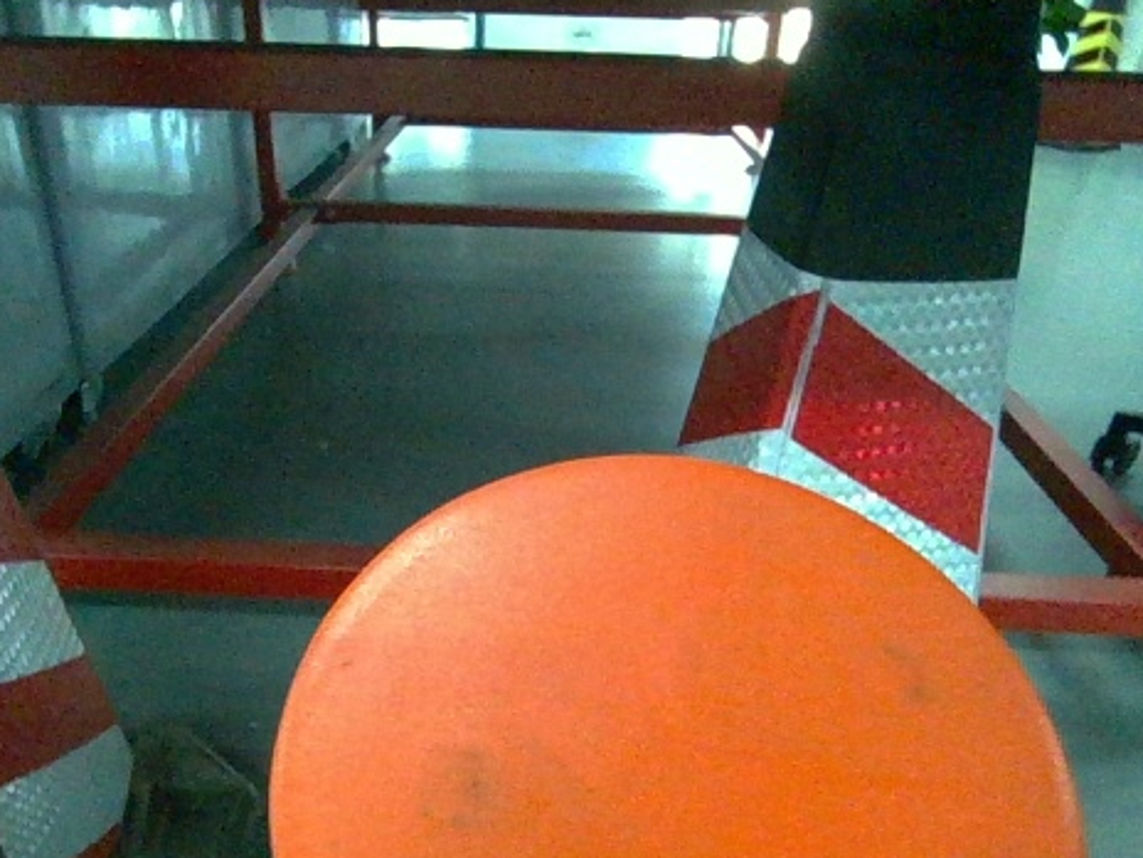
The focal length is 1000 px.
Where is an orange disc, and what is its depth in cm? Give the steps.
Pixel: (676, 804)
Edge pixels: (272, 784), (1070, 784)
Apparent size = 1070 - 272 = 798 px
Actual size ~ 5.1 cm
Depth = focal length * actual size / apparent size = 1000 * 5.1 / 798 = 6.4 cm
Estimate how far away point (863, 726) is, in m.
0.062
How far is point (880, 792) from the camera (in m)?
0.062
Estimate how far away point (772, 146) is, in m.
0.487
